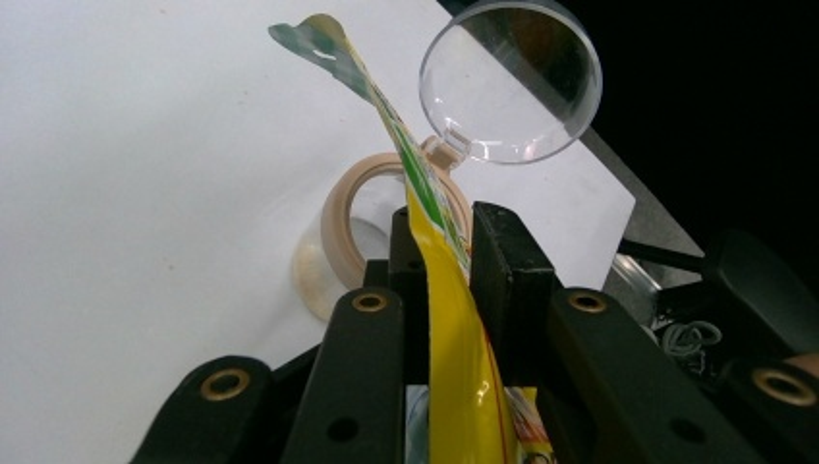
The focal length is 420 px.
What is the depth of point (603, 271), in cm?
39.0
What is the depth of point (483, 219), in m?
0.100
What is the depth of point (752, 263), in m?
0.379
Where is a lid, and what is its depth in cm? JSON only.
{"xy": [510, 66], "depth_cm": 19.5}
